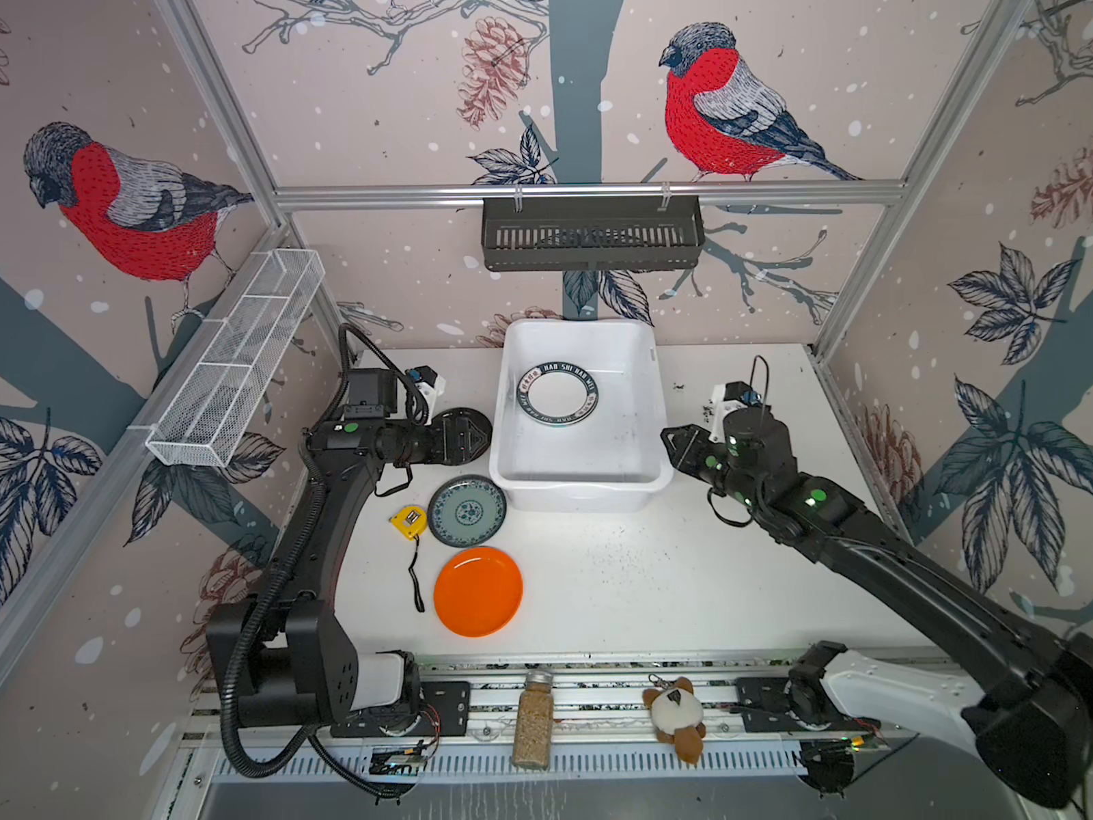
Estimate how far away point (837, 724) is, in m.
0.712
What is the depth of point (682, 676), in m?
0.778
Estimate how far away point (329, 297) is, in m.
1.141
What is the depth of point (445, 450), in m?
0.717
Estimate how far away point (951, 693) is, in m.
0.497
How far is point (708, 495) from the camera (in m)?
0.673
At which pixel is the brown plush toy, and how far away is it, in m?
(676, 711), 0.717 m
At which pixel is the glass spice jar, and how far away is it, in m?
(537, 695), 0.719 m
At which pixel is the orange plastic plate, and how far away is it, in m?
(477, 592), 0.848 m
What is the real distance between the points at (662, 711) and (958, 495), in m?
0.605
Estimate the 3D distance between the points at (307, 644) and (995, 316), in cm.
97.9
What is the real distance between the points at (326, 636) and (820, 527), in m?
0.480
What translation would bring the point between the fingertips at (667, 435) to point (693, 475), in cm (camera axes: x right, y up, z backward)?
1.6, -4.7, 9.1
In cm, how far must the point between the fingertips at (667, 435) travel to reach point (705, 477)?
11.0
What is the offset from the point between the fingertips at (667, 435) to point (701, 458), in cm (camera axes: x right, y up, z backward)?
2.2, -2.3, 10.6
